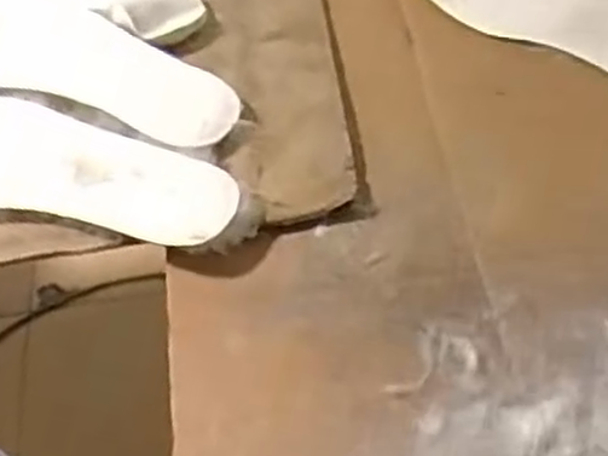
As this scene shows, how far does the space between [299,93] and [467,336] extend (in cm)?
21.0

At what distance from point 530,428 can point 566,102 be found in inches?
9.41

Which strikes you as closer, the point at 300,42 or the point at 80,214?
the point at 80,214

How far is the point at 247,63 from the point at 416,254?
0.649ft

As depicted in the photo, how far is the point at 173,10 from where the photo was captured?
2.134 feet

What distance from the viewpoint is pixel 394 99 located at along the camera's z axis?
0.645m

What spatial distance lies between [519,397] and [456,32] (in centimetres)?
29.9

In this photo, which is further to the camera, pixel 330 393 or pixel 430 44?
pixel 430 44

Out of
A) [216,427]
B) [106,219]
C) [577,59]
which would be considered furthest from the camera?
[577,59]

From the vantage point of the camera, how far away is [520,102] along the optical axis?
2.003ft

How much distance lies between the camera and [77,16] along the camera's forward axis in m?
0.669

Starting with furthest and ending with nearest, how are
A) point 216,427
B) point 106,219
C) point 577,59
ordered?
point 577,59, point 106,219, point 216,427

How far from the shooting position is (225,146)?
1.921 ft

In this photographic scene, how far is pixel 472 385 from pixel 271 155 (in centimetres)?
19.7

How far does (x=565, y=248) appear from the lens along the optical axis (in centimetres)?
52.9

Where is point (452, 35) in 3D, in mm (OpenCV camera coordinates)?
(112, -144, 660)

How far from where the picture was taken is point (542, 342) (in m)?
0.498

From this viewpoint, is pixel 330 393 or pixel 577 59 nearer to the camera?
pixel 330 393

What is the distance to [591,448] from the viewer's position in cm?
45.8

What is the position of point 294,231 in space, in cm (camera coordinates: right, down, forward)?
(-0.6, 0.2, 55.4)

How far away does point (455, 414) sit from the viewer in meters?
0.473

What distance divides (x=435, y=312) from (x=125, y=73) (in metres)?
0.280

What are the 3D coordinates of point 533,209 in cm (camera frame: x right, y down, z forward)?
(14.2, -1.1, 54.8)
